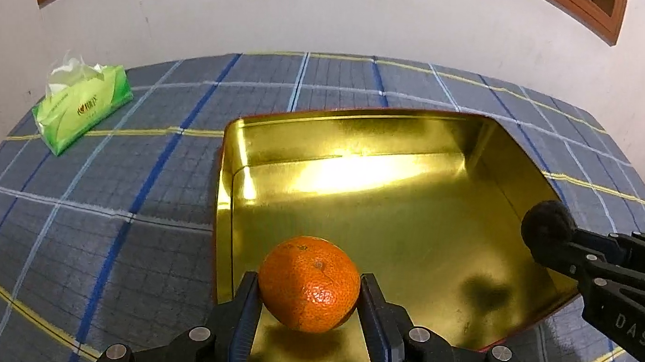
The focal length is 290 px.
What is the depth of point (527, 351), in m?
0.132
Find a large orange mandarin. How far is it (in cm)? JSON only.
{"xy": [307, 279], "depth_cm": 10.0}
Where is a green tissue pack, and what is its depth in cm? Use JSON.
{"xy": [83, 95], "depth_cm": 24.7}
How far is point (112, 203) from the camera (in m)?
0.204
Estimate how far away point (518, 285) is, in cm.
16.5
